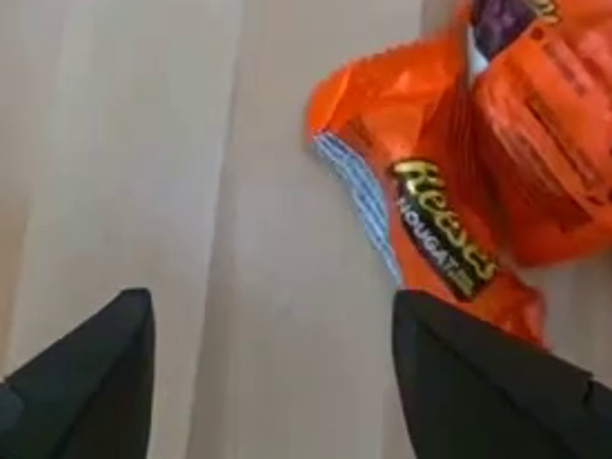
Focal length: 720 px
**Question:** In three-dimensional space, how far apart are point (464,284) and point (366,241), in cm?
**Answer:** ~2.8 cm

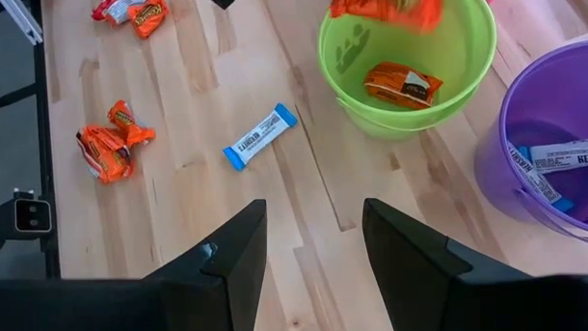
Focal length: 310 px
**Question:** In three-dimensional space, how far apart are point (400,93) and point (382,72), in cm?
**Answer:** ~3.4 cm

